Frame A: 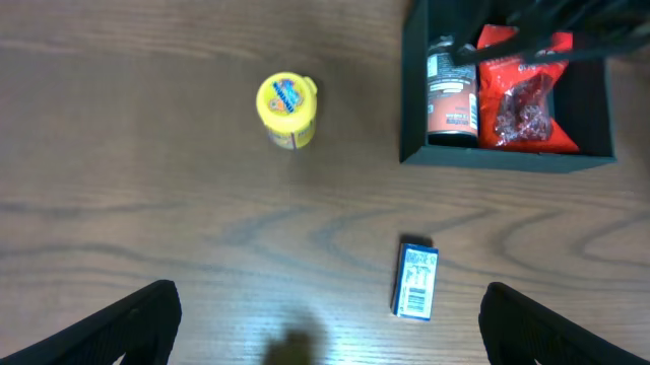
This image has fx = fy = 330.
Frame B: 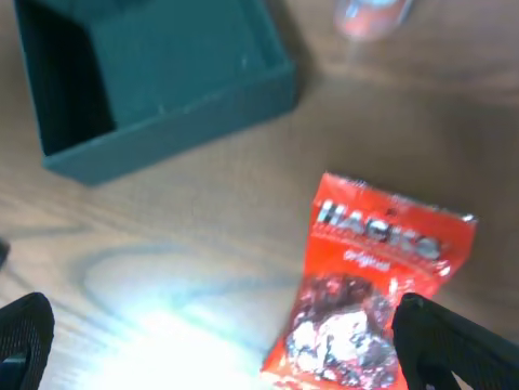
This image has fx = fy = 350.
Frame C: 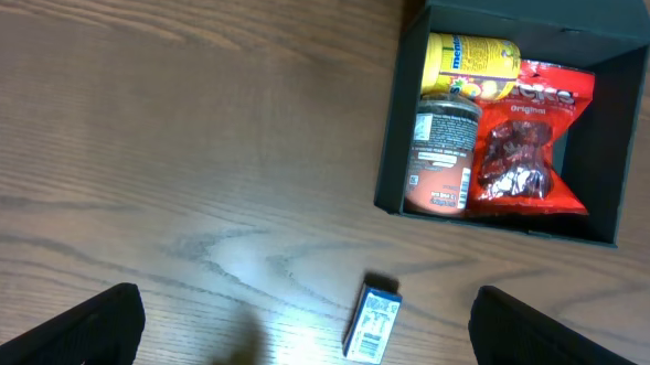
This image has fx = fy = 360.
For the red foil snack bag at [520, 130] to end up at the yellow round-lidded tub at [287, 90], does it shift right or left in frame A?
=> left
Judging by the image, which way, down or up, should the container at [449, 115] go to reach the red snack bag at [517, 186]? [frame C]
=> down
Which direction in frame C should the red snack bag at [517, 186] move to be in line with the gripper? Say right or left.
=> left
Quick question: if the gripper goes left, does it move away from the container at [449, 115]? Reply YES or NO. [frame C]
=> YES
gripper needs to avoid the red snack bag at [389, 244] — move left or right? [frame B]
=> left
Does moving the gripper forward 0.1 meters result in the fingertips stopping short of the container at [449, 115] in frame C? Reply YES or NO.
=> YES
